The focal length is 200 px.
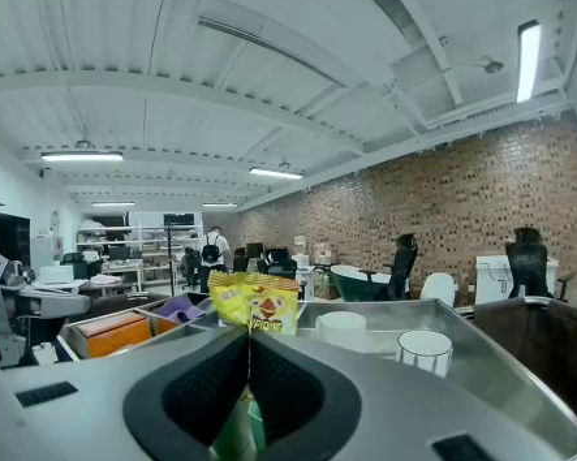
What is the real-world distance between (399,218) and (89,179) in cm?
605.9

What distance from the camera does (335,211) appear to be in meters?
4.023

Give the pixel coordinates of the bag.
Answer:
(254, 301)

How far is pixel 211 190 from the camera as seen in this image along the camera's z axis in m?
4.501

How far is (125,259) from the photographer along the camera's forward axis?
155.67 inches

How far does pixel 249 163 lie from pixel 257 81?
2083mm

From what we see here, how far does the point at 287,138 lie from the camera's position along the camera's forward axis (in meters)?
3.053

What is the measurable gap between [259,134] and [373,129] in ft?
6.009

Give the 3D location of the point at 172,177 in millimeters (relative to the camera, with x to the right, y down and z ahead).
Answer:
(-2605, -1229, 3882)

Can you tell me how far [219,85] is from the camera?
1.666m

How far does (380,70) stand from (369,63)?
153mm

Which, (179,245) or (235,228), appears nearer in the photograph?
(179,245)

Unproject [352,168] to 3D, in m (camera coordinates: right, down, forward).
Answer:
(1.212, -1.147, 3.589)

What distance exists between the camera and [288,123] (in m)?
2.307

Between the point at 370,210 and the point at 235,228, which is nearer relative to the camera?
the point at 370,210

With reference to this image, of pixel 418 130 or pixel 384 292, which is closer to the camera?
pixel 384 292

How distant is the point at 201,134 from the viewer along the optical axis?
2515 millimetres

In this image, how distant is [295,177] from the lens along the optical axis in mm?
3834
